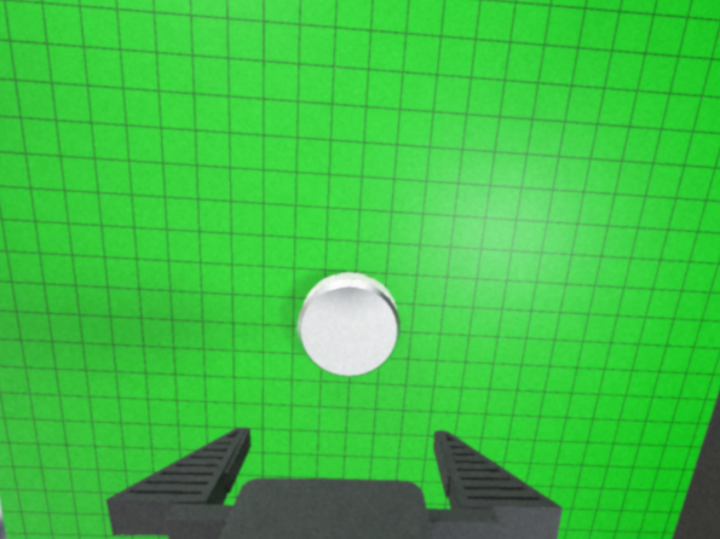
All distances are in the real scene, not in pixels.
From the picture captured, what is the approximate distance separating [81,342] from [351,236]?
263mm

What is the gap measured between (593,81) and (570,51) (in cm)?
3.0

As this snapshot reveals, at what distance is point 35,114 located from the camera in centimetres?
28.3

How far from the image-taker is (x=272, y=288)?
1.032 feet

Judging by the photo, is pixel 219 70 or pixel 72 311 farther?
pixel 72 311

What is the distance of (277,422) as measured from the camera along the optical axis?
34.3 centimetres

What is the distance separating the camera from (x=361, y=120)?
0.29 metres

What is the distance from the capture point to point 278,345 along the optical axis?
32.6cm

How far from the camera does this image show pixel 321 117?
0.28 m

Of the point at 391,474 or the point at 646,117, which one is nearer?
the point at 646,117

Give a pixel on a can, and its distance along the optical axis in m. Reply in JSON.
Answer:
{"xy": [349, 325], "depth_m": 0.285}

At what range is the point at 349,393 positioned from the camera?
33.7 cm

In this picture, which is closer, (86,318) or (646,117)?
(646,117)

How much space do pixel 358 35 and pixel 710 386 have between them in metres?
0.46

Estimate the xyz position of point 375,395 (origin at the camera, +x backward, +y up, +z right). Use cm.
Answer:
(-33.8, -12.1, 1.5)

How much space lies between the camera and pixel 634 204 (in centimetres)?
30.2

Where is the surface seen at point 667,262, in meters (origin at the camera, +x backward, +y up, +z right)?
(-0.313, 0.006, 0.275)

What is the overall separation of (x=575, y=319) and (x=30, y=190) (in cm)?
48.2
